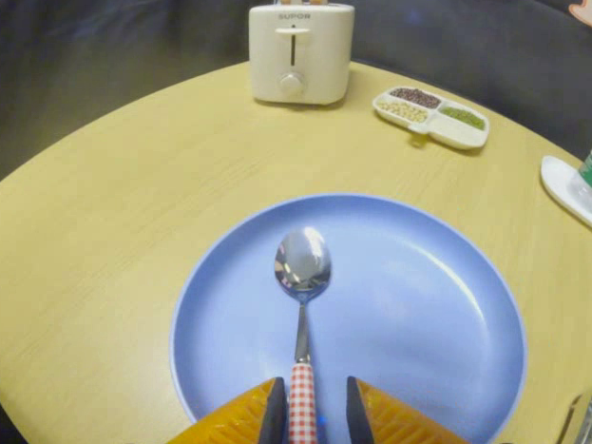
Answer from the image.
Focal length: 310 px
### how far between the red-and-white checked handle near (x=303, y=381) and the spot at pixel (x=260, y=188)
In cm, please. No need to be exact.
around 20 centimeters

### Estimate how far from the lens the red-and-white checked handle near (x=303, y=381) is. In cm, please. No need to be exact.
around 14 centimeters

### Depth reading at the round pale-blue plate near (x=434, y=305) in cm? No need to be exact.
around 19 centimeters

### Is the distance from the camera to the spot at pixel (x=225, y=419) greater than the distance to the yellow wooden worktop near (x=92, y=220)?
no

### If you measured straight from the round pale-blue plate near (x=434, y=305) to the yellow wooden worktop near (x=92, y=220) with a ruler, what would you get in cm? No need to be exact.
around 32 centimeters

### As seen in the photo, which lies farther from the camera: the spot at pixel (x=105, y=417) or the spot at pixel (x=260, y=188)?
the spot at pixel (x=260, y=188)

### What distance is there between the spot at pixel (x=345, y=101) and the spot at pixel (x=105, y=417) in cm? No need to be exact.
around 49 centimeters

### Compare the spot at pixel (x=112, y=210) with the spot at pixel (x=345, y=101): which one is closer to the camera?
the spot at pixel (x=112, y=210)

